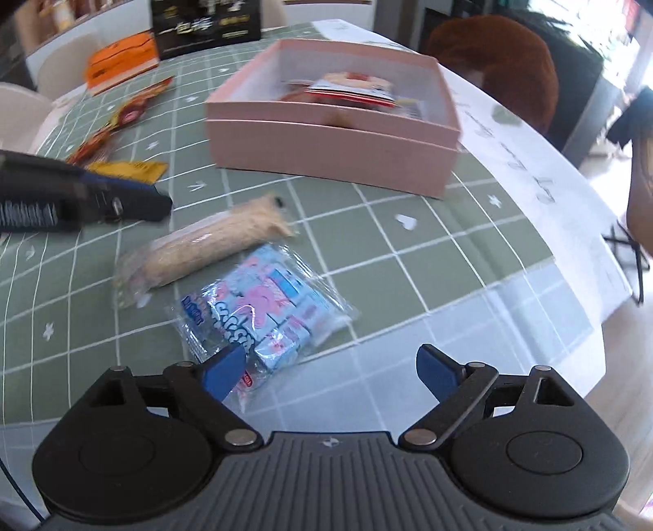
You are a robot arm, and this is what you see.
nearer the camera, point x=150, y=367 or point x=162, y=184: point x=150, y=367
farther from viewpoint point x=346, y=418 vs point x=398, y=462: point x=346, y=418
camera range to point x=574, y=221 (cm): 23.8
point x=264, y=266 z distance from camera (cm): 17.7
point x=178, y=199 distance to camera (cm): 22.8
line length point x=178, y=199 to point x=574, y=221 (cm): 38.3
